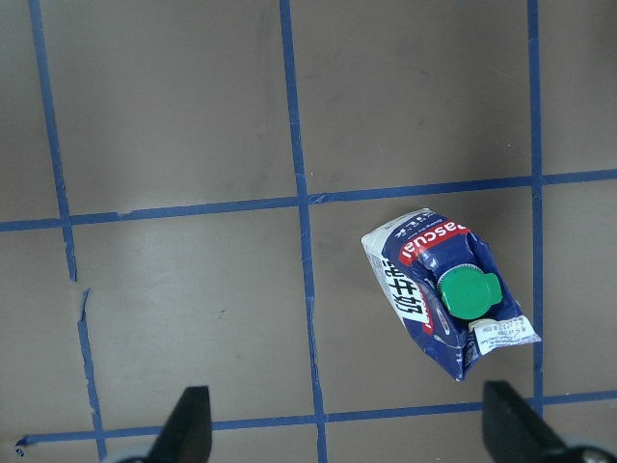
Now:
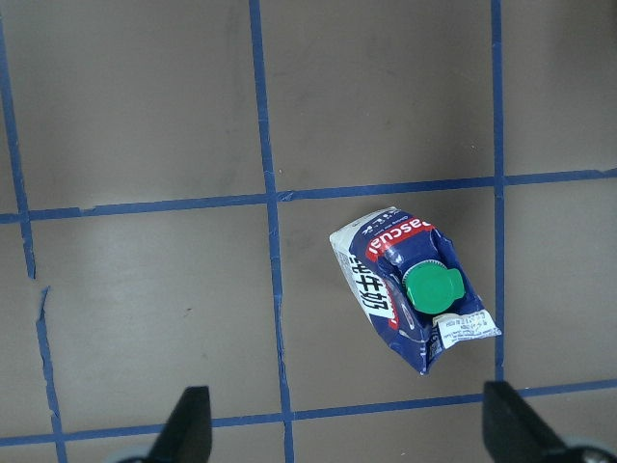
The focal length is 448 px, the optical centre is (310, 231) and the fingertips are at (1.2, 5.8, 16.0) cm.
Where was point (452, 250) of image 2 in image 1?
[489, 253]
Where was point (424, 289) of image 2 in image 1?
[460, 294]
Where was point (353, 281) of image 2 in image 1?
[386, 284]
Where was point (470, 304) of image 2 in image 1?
[508, 309]
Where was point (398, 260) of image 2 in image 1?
[433, 265]
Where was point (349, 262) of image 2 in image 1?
[382, 265]
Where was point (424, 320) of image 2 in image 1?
[460, 326]
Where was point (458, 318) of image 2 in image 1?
[495, 324]
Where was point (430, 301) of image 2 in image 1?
[466, 306]
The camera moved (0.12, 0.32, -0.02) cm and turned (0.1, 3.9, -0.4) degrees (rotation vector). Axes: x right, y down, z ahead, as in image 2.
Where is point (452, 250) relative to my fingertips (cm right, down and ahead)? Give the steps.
Match in image 1: (489, 253)
Lens distortion: small
Corrected for the turn = (489, 253) rotated by (-0.1, -3.9, 0.4) degrees = (454, 254)
Shift in y = 254 - 250 = 4 px, too small to triangulate
Estimated depth ~ 28.6 cm
Right of the camera = (x - centre x) * depth / focal length = (452 - 310) * 28.6 / 448 = 9.1 cm
Down from the camera = (y - centre y) * depth / focal length = (250 - 231) * 28.6 / 448 = 1.2 cm
Offset = (right, down, depth) - fingertips = (9.1, 1.2, 28.6) - (1.2, 5.8, 16.0) = (7.9, -4.6, 12.6) cm
Between the fingers? no
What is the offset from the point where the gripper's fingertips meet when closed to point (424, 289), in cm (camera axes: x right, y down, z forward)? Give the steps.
Match in image 1: (460, 294)
Lens distortion: small
Corrected for the turn = (460, 294) rotated by (-0.1, -3.9, 0.4) degrees = (426, 294)
Shift in y = 294 - 289 = 5 px, too small to triangulate
Estimated depth ~ 28.0 cm
Right of the camera = (x - centre x) * depth / focal length = (424 - 310) * 28.0 / 448 = 7.1 cm
Down from the camera = (y - centre y) * depth / focal length = (289 - 231) * 28.0 / 448 = 3.6 cm
Offset = (right, down, depth) - fingertips = (7.1, 3.6, 28.0) - (1.2, 5.8, 16.0) = (5.9, -2.2, 12.0) cm
Between the fingers? no
